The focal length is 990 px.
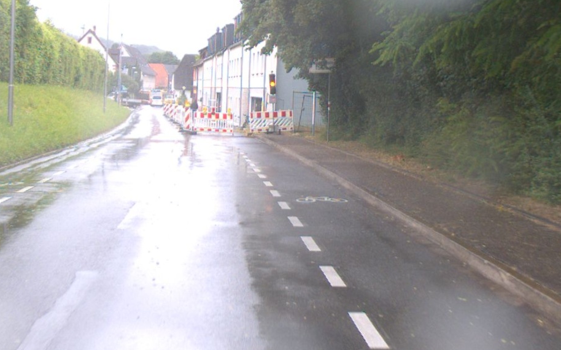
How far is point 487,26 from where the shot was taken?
13.7 metres

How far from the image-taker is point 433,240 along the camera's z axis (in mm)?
11134

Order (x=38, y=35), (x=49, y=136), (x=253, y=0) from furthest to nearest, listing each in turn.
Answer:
(x=38, y=35) → (x=253, y=0) → (x=49, y=136)

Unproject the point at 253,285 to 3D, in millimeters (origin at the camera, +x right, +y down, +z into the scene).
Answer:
(-222, 866, 8230)

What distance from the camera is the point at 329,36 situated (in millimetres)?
33826

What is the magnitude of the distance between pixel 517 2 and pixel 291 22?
1684cm

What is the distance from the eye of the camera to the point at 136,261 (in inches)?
369

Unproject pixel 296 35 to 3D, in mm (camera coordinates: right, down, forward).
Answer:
(546, -4350, 32340)

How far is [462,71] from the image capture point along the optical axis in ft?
63.0

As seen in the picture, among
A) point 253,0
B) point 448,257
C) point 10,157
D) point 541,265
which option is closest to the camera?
point 541,265

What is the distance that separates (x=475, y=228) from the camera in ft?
37.2

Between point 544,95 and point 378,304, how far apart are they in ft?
22.7

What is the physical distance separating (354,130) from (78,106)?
737 inches

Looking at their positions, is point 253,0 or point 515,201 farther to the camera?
point 253,0

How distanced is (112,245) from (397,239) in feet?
10.4

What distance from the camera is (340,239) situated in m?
11.3

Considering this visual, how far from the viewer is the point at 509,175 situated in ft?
50.1

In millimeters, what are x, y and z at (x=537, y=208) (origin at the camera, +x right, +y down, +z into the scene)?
(3361, 416, 13134)

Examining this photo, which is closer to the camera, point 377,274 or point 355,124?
point 377,274

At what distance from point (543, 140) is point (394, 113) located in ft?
46.8

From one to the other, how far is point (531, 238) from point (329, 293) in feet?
10.7

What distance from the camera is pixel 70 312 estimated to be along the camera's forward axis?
23.5ft

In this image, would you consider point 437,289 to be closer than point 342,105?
Yes
